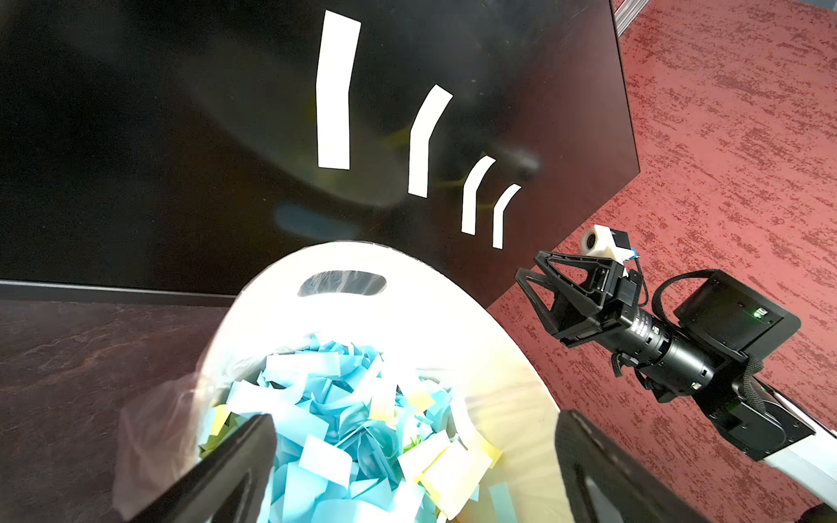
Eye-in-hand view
The sticky note at 324,460, length end to end? -> Roughly 1.3 in.
How far from the camera would you say the sticky note at 324,460 is? -> Roughly 7.2 in.
